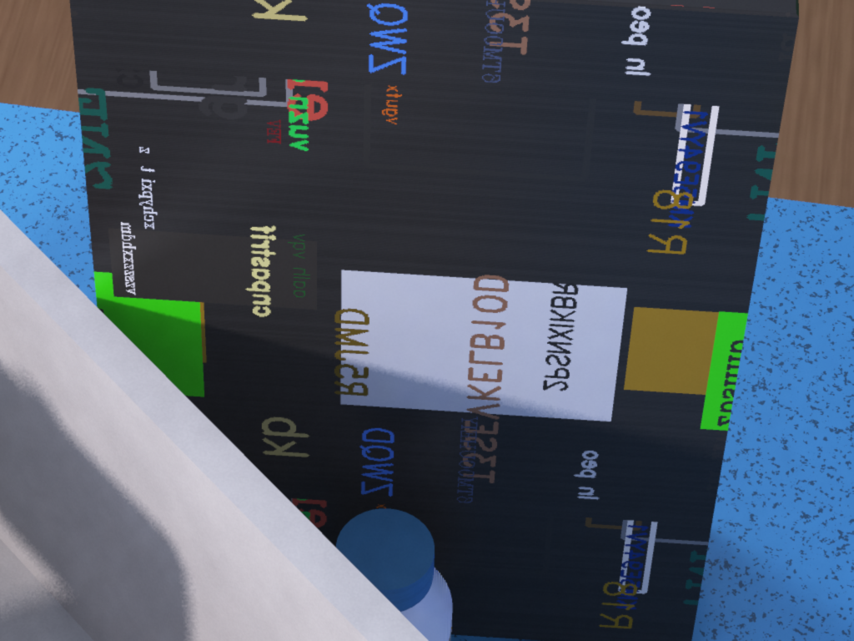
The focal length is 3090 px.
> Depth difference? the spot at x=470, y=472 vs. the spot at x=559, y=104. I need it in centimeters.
about 13.3 centimeters
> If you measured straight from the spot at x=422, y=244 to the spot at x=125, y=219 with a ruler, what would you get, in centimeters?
about 8.5 centimeters
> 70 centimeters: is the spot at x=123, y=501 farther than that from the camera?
yep
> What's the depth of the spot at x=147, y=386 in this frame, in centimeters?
about 88.5 centimeters
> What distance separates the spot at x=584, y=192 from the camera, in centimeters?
about 85.7 centimeters
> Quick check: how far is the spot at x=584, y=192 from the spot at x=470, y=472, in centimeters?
about 13.8 centimeters
